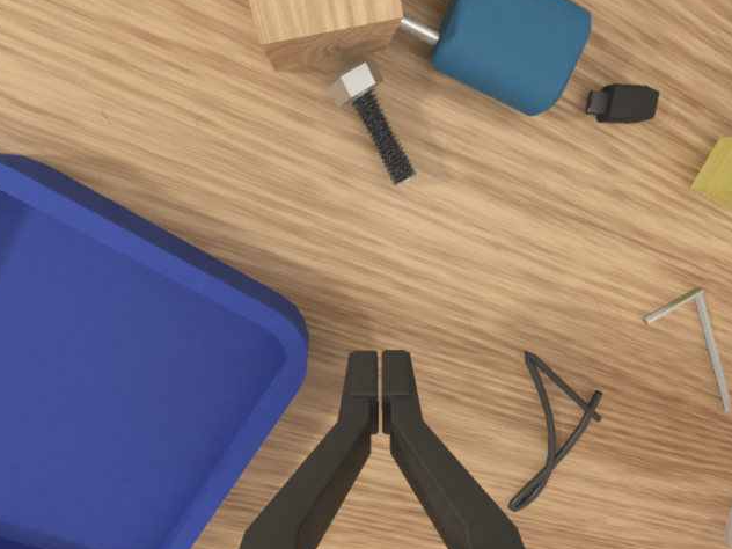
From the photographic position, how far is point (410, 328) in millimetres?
167

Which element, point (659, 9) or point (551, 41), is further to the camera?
point (659, 9)

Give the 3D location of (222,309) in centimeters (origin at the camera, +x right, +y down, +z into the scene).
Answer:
(-5.6, 1.4, 15.3)

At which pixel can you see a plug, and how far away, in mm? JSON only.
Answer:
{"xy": [622, 103], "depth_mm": 141}

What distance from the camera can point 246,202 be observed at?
14.5cm

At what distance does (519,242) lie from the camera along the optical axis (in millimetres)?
161

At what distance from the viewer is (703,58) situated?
148 mm

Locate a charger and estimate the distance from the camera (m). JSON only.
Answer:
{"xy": [506, 37], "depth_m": 0.119}

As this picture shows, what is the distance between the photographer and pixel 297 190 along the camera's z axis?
0.479ft

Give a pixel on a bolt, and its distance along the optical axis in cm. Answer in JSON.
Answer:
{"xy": [361, 96], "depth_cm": 12.9}

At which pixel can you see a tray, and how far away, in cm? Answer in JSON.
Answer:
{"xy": [103, 385], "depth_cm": 15.6}

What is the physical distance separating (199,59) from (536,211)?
5.36 inches

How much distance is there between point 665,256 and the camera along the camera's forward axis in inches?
6.71

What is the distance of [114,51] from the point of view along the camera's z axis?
0.421ft

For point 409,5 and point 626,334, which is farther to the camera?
point 626,334

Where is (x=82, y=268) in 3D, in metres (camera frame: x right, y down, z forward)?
(-0.101, -0.002, 0.143)

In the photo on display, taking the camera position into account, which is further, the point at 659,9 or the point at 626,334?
the point at 626,334

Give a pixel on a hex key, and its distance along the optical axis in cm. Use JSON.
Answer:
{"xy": [707, 332], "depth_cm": 18.2}

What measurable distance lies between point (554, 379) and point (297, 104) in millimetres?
162

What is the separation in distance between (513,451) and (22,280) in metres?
0.221

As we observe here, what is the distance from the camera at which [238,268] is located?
15.2cm
